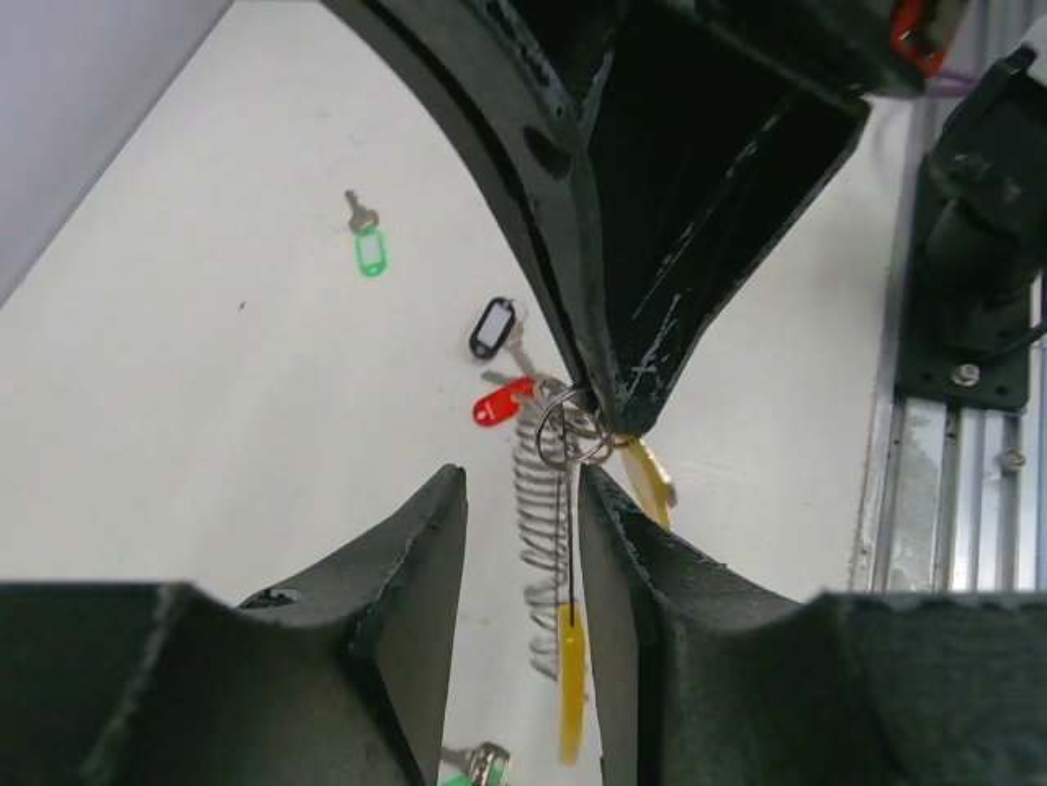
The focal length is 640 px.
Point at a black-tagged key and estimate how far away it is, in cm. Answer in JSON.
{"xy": [491, 326], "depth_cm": 44.8}
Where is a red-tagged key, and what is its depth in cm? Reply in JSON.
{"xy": [504, 402], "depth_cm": 43.2}
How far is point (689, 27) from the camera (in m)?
0.090
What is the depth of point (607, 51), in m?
0.083
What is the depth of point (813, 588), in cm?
35.1
